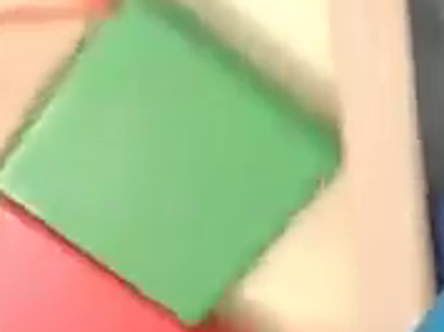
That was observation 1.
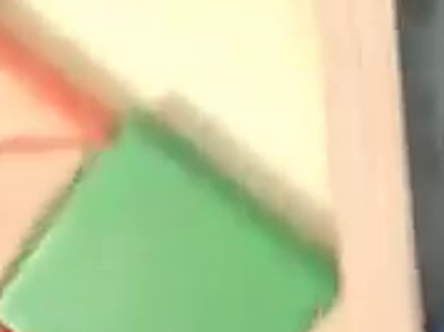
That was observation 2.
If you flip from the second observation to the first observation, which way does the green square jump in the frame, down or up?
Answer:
up
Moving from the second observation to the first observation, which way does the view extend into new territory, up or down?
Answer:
down
